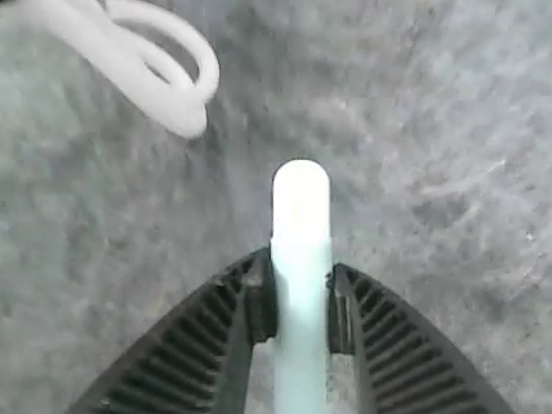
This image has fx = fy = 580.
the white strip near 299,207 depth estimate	5.3 in
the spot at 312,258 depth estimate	5.2 in
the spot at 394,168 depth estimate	7.2 in
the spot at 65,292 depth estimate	7.3 in
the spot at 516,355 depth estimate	6.8 in
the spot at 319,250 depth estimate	5.2 in
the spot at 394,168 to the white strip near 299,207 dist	2.3 in
